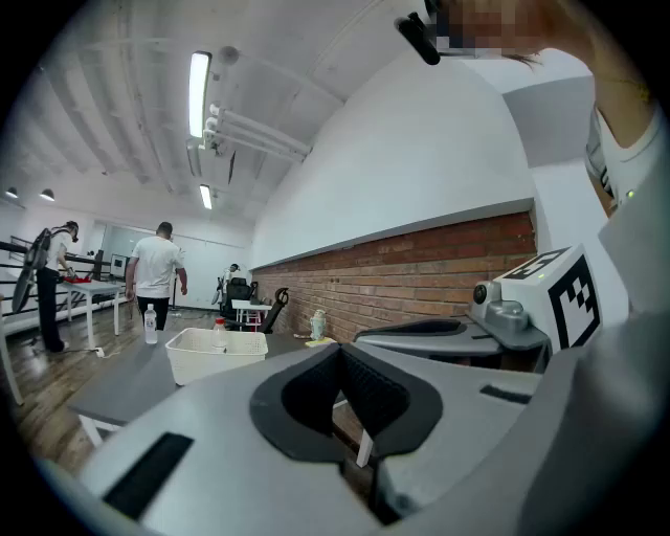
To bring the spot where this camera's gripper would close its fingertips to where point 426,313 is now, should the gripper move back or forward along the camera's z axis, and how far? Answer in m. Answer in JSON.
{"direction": "forward", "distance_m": 0.516}

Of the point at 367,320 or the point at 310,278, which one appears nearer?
the point at 367,320

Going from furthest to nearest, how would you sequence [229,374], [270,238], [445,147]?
1. [270,238]
2. [445,147]
3. [229,374]

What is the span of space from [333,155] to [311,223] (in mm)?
659

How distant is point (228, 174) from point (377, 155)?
8.443 ft

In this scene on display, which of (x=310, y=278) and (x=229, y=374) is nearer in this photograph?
(x=229, y=374)

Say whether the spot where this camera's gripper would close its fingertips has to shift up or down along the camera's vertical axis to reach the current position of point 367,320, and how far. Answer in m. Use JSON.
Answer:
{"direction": "down", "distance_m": 0.265}

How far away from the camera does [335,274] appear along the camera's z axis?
1196mm

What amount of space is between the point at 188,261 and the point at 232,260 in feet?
4.394

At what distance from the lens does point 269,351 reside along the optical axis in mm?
811

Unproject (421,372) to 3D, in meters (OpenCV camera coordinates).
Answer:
(0.040, 0.050, 0.061)

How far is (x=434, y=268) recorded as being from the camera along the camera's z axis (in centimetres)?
62.9

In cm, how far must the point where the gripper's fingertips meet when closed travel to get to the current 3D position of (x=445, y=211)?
59.9

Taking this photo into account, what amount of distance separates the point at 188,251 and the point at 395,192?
548.1 centimetres

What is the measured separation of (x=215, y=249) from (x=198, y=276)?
0.964 m

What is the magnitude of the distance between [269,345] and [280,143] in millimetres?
2182

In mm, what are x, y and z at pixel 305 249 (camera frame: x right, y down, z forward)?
(-275, -145, 1374)

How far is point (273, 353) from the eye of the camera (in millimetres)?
793

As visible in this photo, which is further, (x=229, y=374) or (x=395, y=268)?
(x=395, y=268)

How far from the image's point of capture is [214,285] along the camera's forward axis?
4.058 metres

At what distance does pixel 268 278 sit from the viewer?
2828 millimetres

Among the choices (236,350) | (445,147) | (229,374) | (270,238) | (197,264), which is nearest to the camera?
(229,374)

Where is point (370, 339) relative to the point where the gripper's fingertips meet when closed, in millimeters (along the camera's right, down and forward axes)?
(19, 6, 9)

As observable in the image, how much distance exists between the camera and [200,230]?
3.899 metres

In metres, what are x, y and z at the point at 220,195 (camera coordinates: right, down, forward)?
(-2.918, -1.788, 3.273)

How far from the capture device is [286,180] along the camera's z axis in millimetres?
2465

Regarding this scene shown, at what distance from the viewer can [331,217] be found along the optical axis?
1.108 meters
